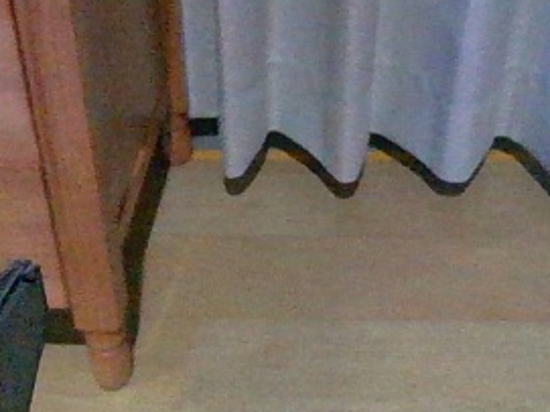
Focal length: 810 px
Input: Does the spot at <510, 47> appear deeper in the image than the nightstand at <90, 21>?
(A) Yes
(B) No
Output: A
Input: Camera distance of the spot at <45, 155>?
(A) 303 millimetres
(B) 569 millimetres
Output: B
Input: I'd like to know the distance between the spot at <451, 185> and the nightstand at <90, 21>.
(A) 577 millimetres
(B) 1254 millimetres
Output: A
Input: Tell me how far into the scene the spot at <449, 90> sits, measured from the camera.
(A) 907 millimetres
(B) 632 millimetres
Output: A
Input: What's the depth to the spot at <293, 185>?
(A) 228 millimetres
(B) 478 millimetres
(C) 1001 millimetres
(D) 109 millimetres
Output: C
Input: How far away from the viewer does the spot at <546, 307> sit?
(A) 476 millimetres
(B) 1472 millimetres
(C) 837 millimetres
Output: C
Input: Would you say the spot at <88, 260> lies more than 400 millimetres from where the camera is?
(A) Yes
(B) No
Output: A
